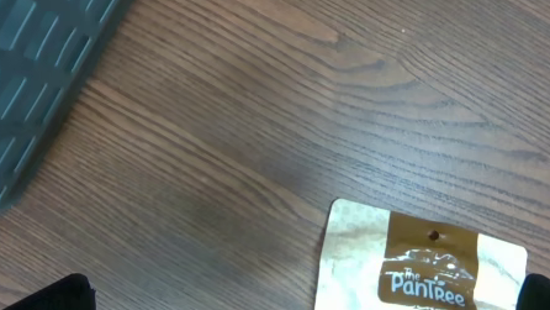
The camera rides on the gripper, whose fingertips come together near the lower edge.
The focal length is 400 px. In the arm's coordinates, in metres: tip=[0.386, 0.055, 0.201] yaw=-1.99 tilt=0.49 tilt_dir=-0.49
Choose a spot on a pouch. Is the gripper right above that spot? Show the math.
Pouch: pixel (421, 290)
Spot straight below the gripper: (284, 209)
Offset right in the image ≈ 0.095 m
Offset up in the image ≈ -0.053 m
Image right, in the arm's axes = (cos(yaw), sin(yaw)) = (cos(-1.99), sin(-1.99)) = (-0.407, -0.913)
Image up, in the arm's axes = (-sin(yaw), cos(yaw)) = (0.913, -0.407)
Move = offset right · image right + offset up · image up = 0.095 · (-0.407, -0.913) + (-0.053) · (0.913, -0.407) = (-0.087, -0.065) m
Goal = tip + move = (0.386, 0.055) + (-0.087, -0.065) = (0.299, -0.010) m
Length of the move = √((-0.087)² + (-0.065)²) = 0.109 m
Lined up (within 0.02 m)? 0.109 ≥ 0.02, so no
